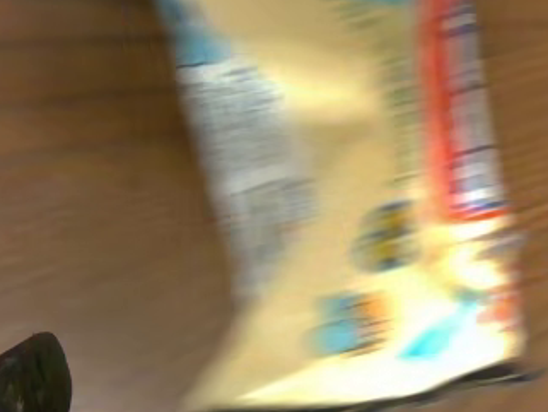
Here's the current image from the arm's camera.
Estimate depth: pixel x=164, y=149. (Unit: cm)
19.6 cm
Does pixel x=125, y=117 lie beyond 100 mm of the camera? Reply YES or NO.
YES
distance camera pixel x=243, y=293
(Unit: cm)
20.4 cm
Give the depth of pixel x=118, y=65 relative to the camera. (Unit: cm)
19.1 cm
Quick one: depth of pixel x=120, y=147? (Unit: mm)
192 mm
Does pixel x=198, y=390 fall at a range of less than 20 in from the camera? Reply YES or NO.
YES
